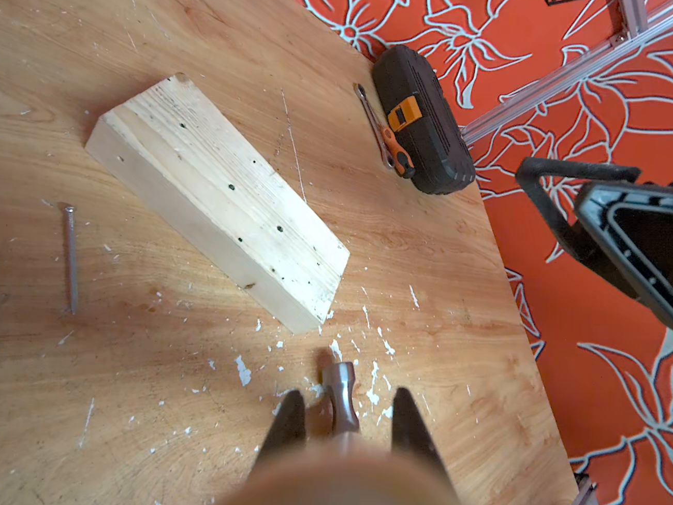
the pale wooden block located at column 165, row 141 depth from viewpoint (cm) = 23.5
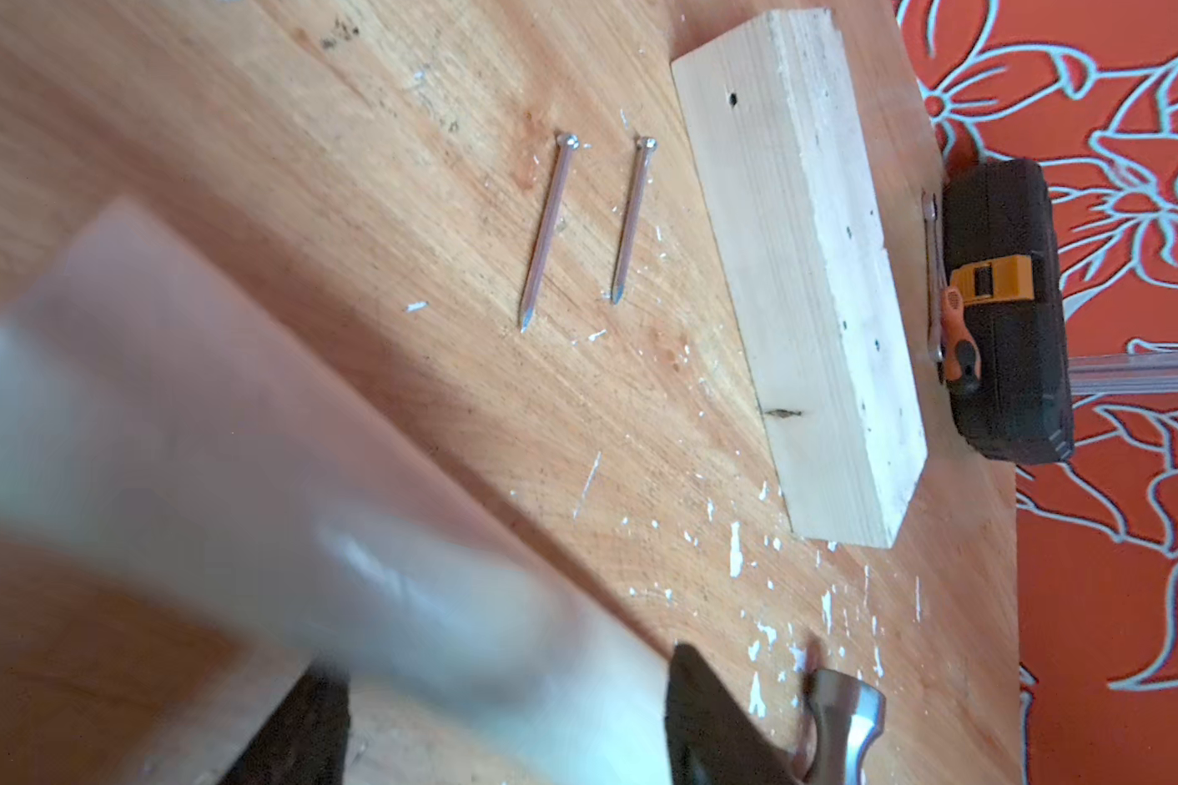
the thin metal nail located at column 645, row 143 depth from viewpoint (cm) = 19.8
